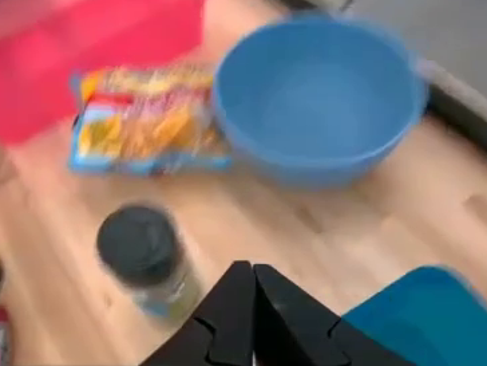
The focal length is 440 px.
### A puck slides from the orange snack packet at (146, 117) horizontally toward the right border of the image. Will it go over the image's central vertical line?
yes

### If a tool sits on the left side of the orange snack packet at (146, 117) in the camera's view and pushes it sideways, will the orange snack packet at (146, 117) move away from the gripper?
no

